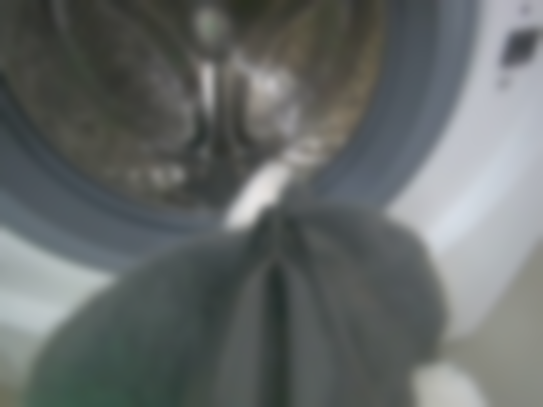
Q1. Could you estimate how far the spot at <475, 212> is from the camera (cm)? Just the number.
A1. 24.1

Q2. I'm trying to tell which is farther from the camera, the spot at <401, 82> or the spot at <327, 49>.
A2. spot at <327, 49>

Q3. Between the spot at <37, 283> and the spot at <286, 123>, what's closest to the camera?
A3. spot at <37, 283>

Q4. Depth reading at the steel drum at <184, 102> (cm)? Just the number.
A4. 53.5

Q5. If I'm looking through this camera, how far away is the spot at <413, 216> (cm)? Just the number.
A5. 25.4

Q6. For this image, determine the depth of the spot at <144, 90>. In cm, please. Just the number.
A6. 51.2

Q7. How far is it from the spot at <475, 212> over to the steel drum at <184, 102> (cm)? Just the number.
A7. 50.4

